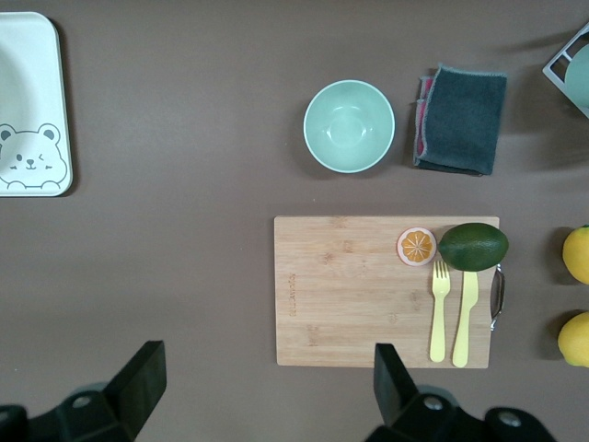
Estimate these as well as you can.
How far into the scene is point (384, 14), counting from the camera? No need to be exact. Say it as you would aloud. Five hundred three millimetres
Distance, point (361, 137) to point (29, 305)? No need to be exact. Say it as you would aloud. Six hundred ten millimetres
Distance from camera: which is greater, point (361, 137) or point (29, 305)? Point (29, 305)
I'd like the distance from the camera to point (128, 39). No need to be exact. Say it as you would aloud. Five hundred thirty millimetres
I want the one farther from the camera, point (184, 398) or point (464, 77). Point (184, 398)
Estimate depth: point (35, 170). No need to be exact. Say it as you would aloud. Five hundred sixty millimetres
